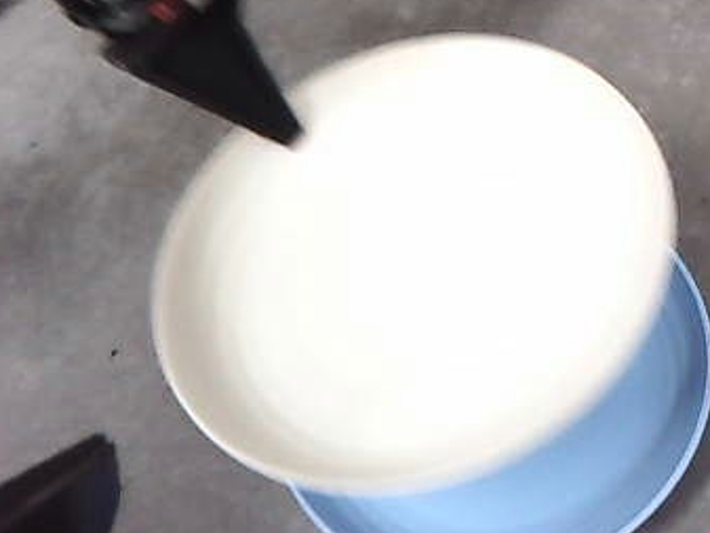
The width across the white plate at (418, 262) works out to 19.5cm.
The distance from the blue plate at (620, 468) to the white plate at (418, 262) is 12.5cm.
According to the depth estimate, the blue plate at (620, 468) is 40.4cm from the camera.
